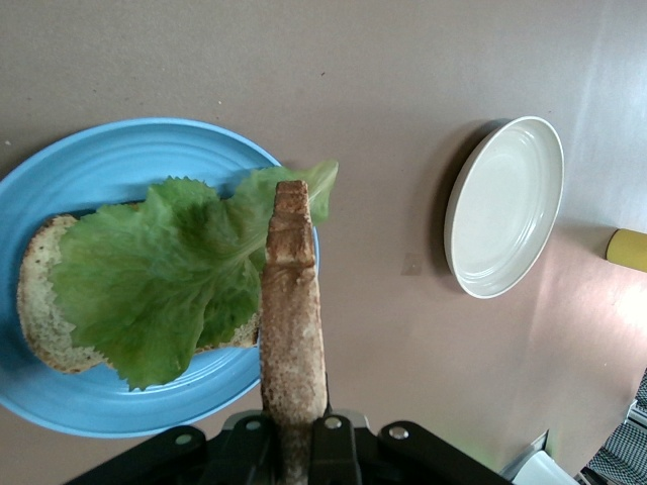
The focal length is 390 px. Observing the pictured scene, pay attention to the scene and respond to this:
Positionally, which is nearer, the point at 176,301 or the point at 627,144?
the point at 176,301

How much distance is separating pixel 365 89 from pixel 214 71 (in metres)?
0.12

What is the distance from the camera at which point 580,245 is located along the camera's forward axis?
607 mm

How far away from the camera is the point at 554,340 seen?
2.167ft

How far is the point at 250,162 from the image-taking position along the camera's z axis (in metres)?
0.25

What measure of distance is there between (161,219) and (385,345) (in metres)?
0.27

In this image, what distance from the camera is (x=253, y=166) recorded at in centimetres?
25.1

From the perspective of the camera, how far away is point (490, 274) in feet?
1.51

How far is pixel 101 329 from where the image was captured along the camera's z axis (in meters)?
0.21

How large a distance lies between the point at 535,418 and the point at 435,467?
0.77m

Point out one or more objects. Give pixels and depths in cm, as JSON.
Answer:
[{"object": "blue plate", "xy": [91, 162], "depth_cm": 20.2}, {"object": "lettuce", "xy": [167, 273], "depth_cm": 21.6}, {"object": "top bread slice", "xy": [293, 313], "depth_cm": 12.0}]

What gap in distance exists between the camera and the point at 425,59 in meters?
0.32

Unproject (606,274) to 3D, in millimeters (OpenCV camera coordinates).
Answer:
(513, 50, 713)

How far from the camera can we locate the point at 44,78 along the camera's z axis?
0.19 meters

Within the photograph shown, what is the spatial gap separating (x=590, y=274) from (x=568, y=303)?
7.1 centimetres

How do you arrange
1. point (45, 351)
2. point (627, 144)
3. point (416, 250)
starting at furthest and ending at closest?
point (627, 144) → point (416, 250) → point (45, 351)

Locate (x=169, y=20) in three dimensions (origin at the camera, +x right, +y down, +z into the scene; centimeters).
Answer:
(-8.6, -12.4, 21.2)

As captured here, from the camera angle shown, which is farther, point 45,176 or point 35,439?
point 35,439
